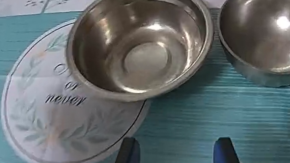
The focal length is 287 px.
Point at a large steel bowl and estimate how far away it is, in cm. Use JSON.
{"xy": [140, 44], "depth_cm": 33.5}
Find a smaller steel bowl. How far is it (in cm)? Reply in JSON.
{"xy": [274, 34], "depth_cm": 28.4}
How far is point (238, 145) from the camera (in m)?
0.26
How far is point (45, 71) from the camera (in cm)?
33.4
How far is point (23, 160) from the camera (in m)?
0.27
